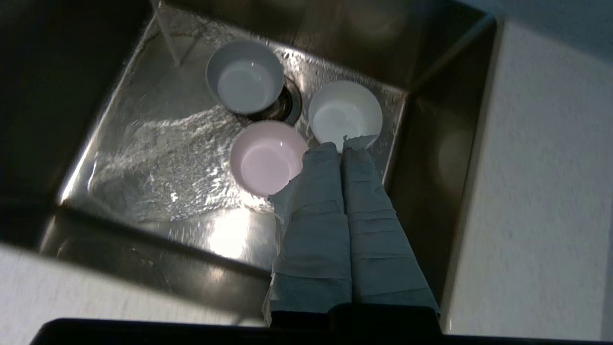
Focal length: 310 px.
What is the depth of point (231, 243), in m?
0.473
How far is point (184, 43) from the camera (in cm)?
52.2
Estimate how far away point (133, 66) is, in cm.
50.7
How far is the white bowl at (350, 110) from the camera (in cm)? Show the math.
Real span: about 11.9 cm
Endpoints: (311, 127), (377, 99)
Span in the image = sqrt((377 - 311)^2 + (127 - 99)^2) = 72 px
Depth = focal length * real span / span in the image = 310 * 11.9 / 72 = 51.2 cm
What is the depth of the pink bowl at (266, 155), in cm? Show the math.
Real span: about 12.4 cm
Endpoints: (238, 184), (294, 128)
Span in the image = sqrt((294 - 238)^2 + (184 - 128)^2) = 79 px
Depth = focal length * real span / span in the image = 310 * 12.4 / 79 = 48.7 cm
